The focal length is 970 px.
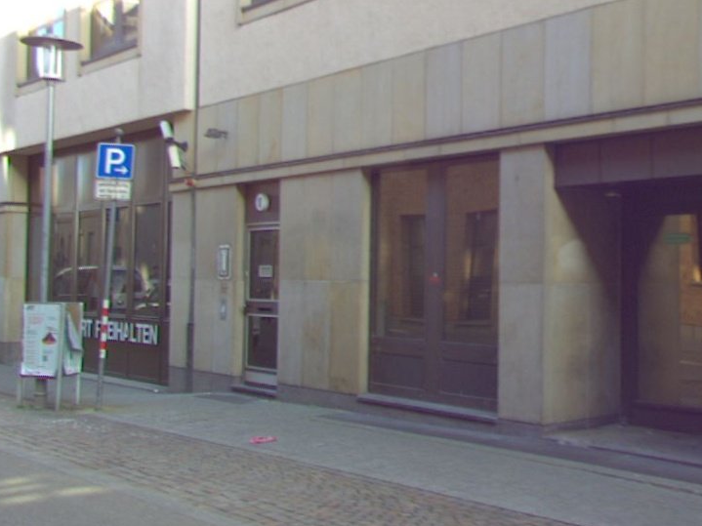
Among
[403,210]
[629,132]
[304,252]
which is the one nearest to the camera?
[629,132]

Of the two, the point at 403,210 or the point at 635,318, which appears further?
the point at 403,210

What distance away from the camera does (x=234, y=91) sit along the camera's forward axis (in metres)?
14.0

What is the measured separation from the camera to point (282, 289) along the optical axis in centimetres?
1274

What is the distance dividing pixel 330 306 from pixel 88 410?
3.51 meters

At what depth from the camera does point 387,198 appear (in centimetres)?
1159

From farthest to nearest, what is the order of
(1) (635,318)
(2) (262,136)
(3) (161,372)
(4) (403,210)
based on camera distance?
(3) (161,372)
(2) (262,136)
(4) (403,210)
(1) (635,318)

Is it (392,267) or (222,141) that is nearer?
(392,267)

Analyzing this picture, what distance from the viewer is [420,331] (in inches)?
441

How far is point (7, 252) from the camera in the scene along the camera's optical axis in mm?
21548

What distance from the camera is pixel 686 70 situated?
292 inches

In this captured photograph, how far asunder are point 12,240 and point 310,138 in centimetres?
1123

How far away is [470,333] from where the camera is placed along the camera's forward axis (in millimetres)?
10360

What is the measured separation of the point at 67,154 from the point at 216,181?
22.8ft

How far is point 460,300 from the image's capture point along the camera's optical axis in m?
10.6

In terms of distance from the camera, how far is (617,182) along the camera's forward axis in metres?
8.20

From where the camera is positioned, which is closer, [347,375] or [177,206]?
[347,375]

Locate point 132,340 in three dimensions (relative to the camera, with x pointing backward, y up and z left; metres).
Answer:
(-17.52, -1.25, 3.52)

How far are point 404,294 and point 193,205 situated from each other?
4.55 m

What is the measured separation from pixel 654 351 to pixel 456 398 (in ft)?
6.86

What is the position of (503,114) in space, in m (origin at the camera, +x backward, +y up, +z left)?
(-9.30, 1.39, -1.46)

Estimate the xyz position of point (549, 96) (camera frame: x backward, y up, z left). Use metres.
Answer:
(-8.73, 1.49, -1.80)

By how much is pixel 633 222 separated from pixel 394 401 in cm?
334
